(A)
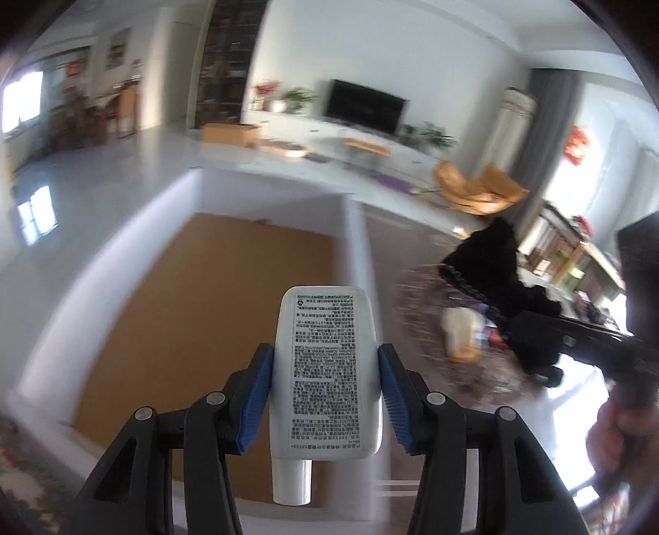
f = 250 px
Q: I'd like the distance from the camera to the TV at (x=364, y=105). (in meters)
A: 2.33 m
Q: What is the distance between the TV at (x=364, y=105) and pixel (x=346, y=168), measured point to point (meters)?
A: 0.85 m
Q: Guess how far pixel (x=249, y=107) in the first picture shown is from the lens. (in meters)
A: 2.42 m
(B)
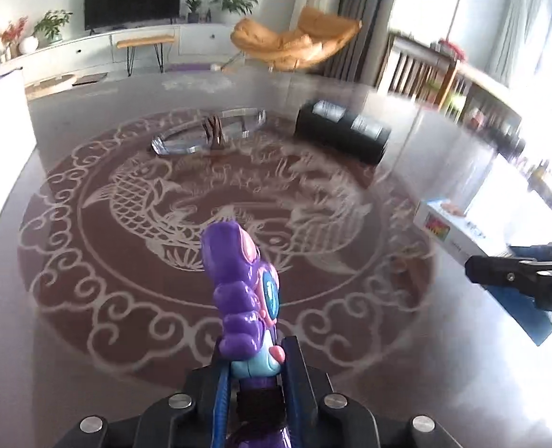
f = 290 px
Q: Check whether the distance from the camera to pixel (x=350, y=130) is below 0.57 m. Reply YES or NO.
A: YES
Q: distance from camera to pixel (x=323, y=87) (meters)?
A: 0.53 m
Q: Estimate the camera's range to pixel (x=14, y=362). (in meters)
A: 0.10 m
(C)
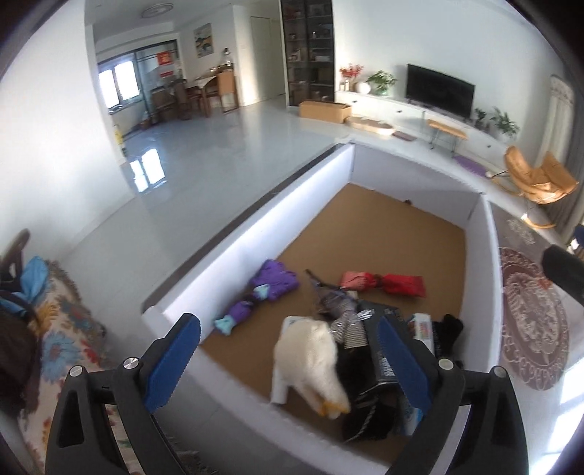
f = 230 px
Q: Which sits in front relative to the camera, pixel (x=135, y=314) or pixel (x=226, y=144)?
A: pixel (x=135, y=314)
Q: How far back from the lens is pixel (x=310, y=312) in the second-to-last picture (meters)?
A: 0.16 m
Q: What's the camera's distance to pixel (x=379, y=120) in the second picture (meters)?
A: 0.45 m
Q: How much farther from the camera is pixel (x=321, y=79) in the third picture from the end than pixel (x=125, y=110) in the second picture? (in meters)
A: 1.91 m
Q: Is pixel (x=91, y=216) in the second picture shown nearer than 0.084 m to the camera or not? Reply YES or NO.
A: NO
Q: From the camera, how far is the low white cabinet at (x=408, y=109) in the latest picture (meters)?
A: 2.02 m
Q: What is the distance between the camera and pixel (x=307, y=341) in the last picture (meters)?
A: 0.19 m
